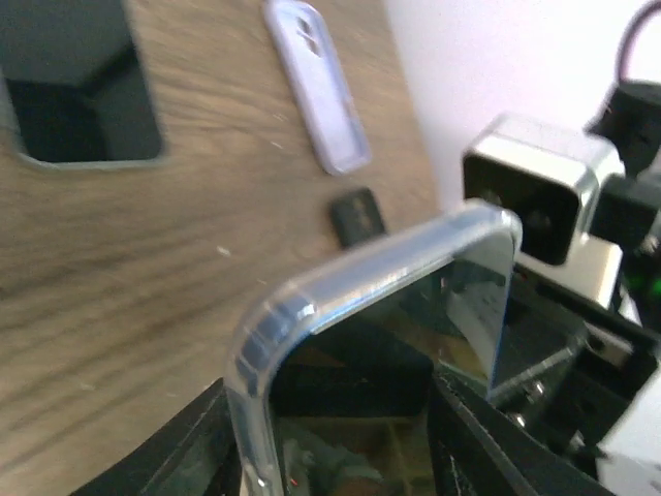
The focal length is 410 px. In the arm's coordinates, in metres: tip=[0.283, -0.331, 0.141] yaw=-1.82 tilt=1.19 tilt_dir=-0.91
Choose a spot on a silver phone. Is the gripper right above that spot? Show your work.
Silver phone: pixel (403, 322)
Where the gripper would land: (70, 407)
Gap right in the image ≈ -0.002 m
Gap up in the image ≈ 0.015 m
Image right, in the arm's axes = (cos(yaw), sin(yaw)) = (cos(-1.82), sin(-1.82)) = (-0.247, -0.969)
Image up, in the arm's axes = (-sin(yaw), cos(yaw)) = (0.969, -0.247)
Move = gap right × image right + gap up × image up = -0.002 × (-0.247, -0.969) + 0.015 × (0.969, -0.247) = (0.015, -0.002) m
Goal = tip + move = (0.283, -0.331) + (0.015, -0.002) = (0.298, -0.333) m
Distance to move = √(0.015² + (-0.002)²) = 0.015 m
Lined up (within 0.02 m)? 0.015 < 0.02, so yes
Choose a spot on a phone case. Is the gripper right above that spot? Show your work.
Phone case: pixel (304, 43)
Where the gripper would land: (70, 407)
Gap right in the image ≈ 0.123 m
Gap up in the image ≈ 0.309 m
Image right, in the arm's axes = (cos(yaw), sin(yaw)) = (cos(-1.82), sin(-1.82)) = (-0.247, -0.969)
Image up, in the arm's axes = (-sin(yaw), cos(yaw)) = (0.969, -0.247)
Move = gap right × image right + gap up × image up = 0.123 × (-0.247, -0.969) + 0.309 × (0.969, -0.247) = (0.269, -0.196) m
Goal = tip + move = (0.283, -0.331) + (0.269, -0.196) = (0.552, -0.527) m
Distance to move = √(0.269² + (-0.196)²) = 0.333 m
Lined up (within 0.02 m)? 0.333 ≥ 0.02, so no
